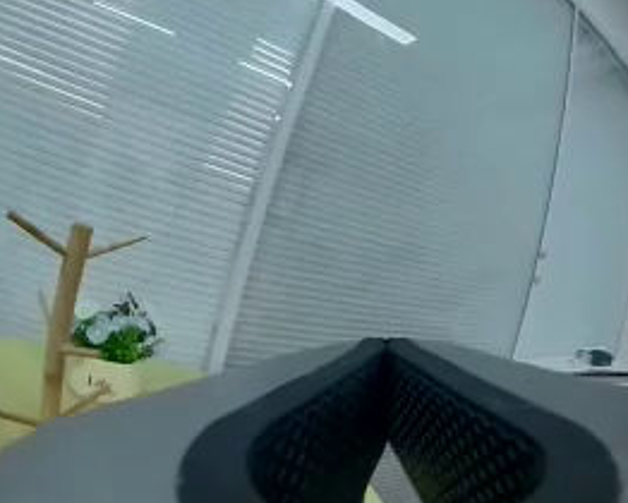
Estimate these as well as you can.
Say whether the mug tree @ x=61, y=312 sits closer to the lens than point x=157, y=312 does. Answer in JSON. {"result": true}
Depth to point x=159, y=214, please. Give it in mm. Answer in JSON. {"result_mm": 805}
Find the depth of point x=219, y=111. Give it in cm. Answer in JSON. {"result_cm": 79.6}
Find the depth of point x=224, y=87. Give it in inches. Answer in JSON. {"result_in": 30.9}
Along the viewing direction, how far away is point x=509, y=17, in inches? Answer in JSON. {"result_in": 39.4}
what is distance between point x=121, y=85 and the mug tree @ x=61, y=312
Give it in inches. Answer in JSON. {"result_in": 23.1}
